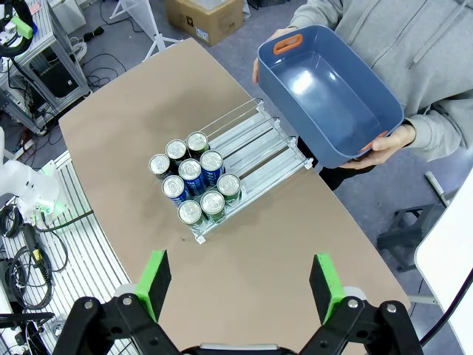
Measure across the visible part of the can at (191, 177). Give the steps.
Real size ~ 4.4 cm
Opposite edges: (184, 181), (202, 172)
Size in the image = sqrt((202 - 184)**2 + (181 - 172)**2) = 20 px
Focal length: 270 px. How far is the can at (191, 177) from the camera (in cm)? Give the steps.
Distance from the camera = focal length * real size / size in the image = 270 * 4.4 / 20 = 59.4 cm
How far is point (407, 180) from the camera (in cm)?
167.7
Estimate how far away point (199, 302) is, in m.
0.634
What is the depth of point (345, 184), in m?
1.673
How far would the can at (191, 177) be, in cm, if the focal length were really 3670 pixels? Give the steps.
Distance from the camera = focal length * real size / size in the image = 3670 * 4.4 / 20 = 807.4 cm
